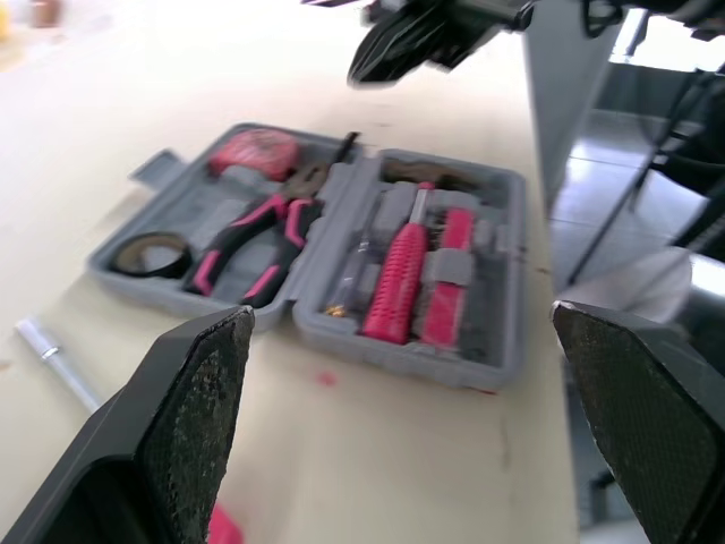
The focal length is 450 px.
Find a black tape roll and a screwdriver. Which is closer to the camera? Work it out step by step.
Black tape roll: pixel (127, 261), depth ≈ 26.1 cm
Screwdriver: pixel (391, 308), depth ≈ 23.4 cm
Comparison: 23.4 < 26.1
Answer: screwdriver
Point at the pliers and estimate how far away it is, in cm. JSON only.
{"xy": [290, 209], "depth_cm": 29.6}
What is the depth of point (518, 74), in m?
0.535
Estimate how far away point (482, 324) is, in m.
0.245
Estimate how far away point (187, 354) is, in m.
0.070
